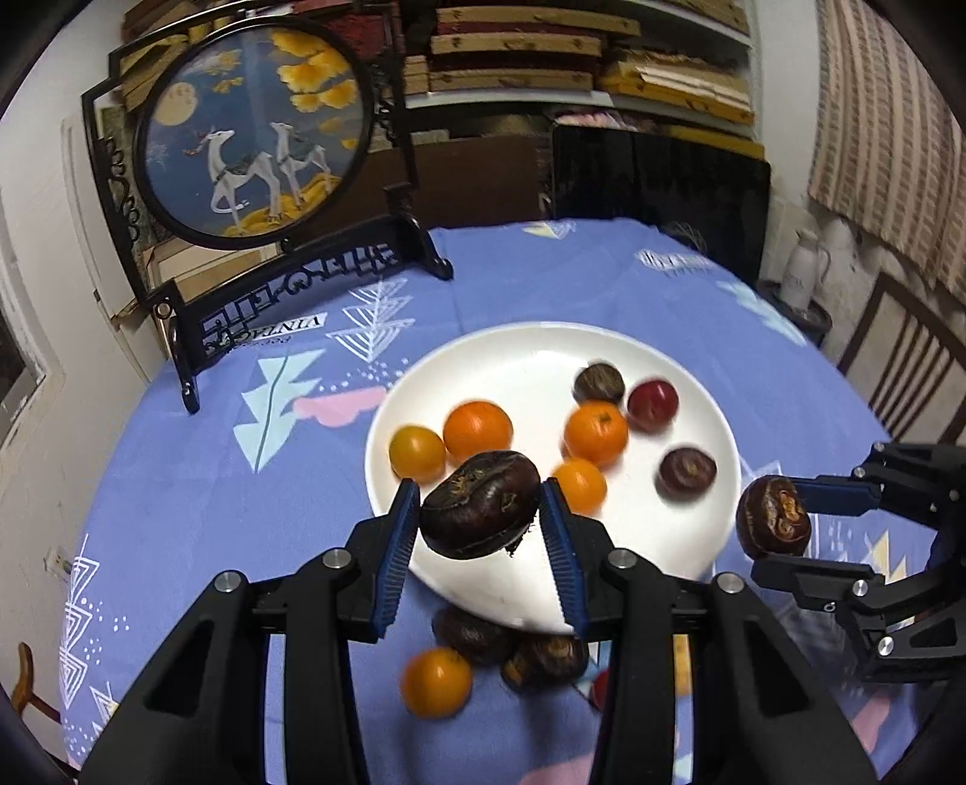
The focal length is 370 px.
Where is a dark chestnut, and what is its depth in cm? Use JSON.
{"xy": [480, 514], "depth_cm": 10.4}
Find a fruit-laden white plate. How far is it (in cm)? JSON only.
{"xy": [695, 544], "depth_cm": 18.2}
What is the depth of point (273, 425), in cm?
30.4
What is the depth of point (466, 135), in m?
1.004
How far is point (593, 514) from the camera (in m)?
0.208
